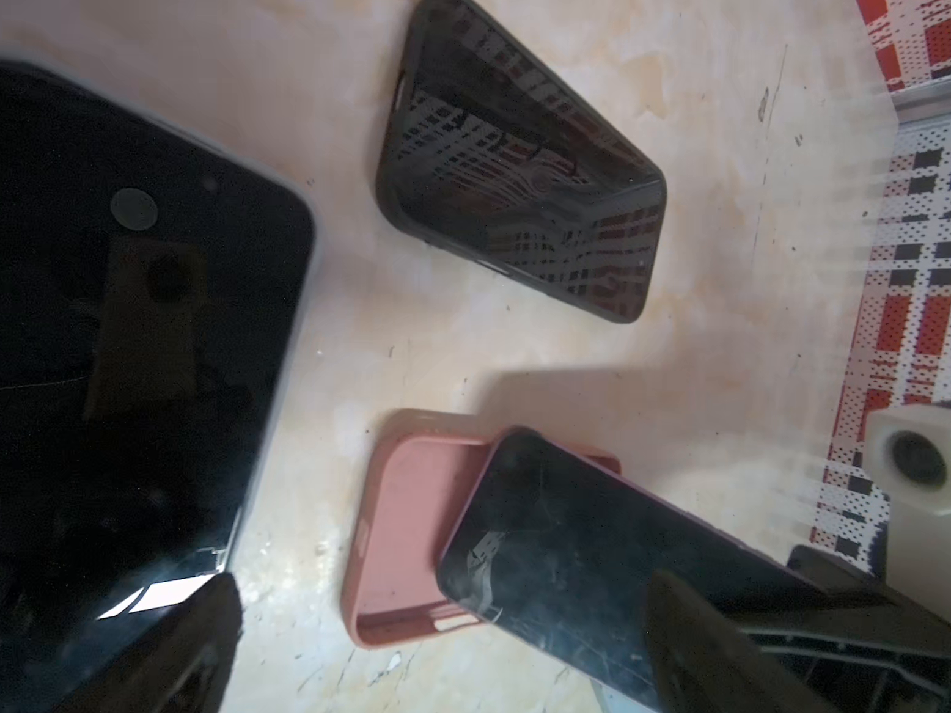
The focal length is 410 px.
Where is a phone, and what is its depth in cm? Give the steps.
Position in the image: (511, 176)
Edge pixels: (483, 265), (562, 82)
Size in pixels = √((562 - 483)² + (265 - 82)²) = 199 px
True size ≈ 7.5 cm
Distance = focal length · true size / size in pixels = 410 · 7.5 / 199 = 15.5 cm
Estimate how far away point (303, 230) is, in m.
0.113
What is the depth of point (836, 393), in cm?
49.6
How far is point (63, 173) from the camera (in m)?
0.085
